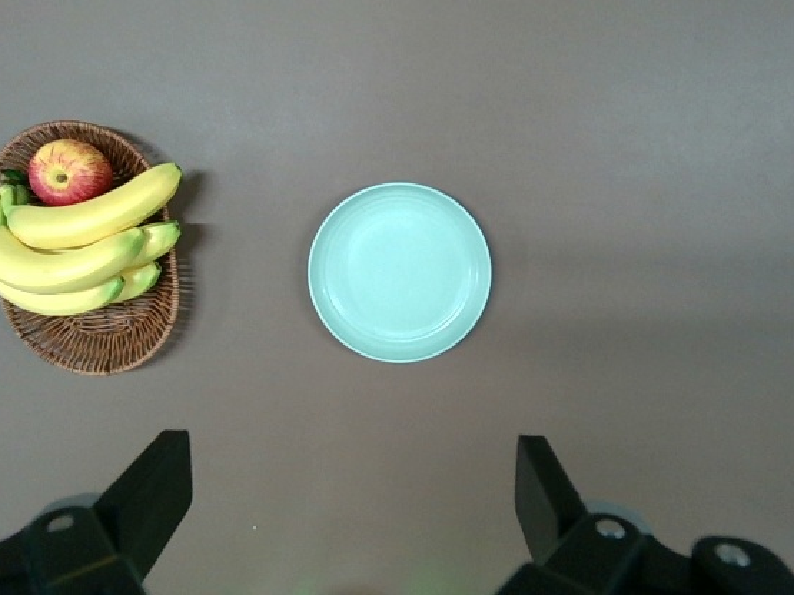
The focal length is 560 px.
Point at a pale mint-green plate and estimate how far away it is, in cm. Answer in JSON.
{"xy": [399, 259], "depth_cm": 62.0}
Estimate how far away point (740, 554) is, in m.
0.094
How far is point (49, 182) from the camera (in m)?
0.553
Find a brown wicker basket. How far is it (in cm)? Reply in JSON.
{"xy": [106, 341], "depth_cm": 63.8}
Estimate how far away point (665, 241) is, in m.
0.614
